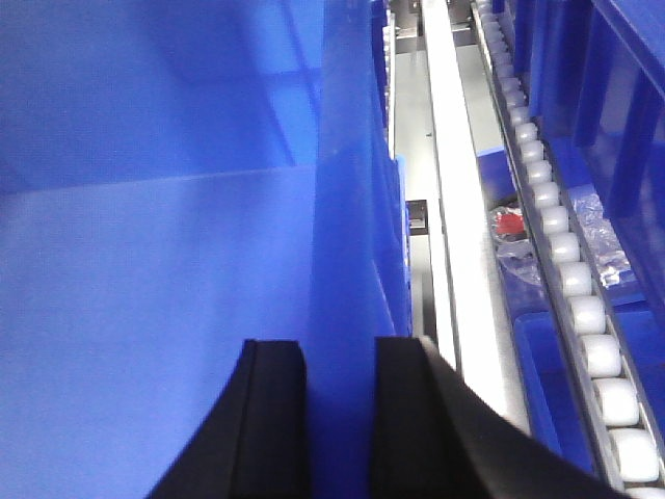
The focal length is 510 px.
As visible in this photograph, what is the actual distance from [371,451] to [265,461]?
0.81 inches

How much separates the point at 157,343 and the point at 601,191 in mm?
338

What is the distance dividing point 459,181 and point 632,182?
0.146 m

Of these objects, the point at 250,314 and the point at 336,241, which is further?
the point at 250,314

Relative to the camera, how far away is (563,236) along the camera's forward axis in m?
0.461

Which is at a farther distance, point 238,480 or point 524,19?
point 524,19

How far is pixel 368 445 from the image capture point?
8.9cm

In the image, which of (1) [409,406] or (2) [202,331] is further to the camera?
(2) [202,331]

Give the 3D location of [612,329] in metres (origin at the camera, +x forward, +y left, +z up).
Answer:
(0.381, -0.206, -0.072)

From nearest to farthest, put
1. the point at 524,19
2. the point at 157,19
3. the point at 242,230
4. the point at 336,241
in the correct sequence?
the point at 336,241 < the point at 157,19 < the point at 242,230 < the point at 524,19

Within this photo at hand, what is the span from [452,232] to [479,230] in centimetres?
2.2

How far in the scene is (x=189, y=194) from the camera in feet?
1.140

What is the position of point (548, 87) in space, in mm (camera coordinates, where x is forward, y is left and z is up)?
(538, -224, 149)

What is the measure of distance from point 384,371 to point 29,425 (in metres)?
0.268

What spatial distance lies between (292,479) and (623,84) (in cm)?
37.3

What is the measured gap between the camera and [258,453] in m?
0.074

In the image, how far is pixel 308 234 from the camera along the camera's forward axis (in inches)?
12.57

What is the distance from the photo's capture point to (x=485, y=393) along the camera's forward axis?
1.104 ft

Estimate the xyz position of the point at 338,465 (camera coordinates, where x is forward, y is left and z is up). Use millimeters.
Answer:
(88, -1, -40)

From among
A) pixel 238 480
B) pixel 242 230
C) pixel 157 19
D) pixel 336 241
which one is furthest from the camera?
pixel 242 230

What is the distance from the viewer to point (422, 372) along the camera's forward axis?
3.78 inches

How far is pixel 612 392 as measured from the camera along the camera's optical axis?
34.6cm

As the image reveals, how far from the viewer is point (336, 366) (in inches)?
3.90
